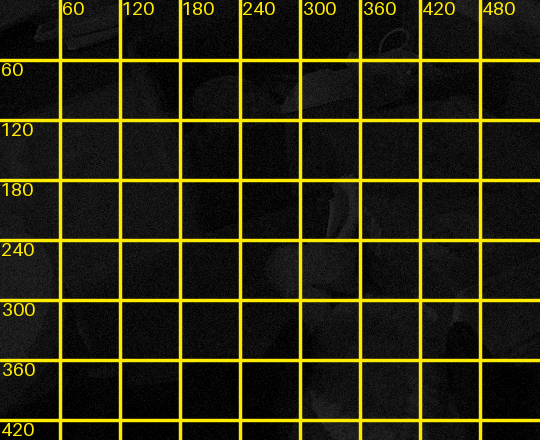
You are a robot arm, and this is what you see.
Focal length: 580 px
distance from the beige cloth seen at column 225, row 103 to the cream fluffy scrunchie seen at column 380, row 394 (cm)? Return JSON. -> {"result_cm": 20.4}
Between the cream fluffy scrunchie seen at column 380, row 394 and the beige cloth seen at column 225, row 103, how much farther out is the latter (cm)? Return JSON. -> {"result_cm": 11.5}
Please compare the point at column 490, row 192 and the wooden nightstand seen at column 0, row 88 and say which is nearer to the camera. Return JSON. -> {"result": "point at column 490, row 192"}
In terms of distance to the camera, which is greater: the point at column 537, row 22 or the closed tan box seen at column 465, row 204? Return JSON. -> {"result": "point at column 537, row 22"}
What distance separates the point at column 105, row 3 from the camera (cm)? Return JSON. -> {"result_cm": 77.2}
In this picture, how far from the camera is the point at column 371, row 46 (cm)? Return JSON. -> {"result_cm": 44.6}
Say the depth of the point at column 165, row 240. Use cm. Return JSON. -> {"result_cm": 33.5}
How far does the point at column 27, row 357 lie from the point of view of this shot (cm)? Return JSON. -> {"result_cm": 19.6}
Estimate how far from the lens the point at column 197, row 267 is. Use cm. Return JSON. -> {"result_cm": 31.7}
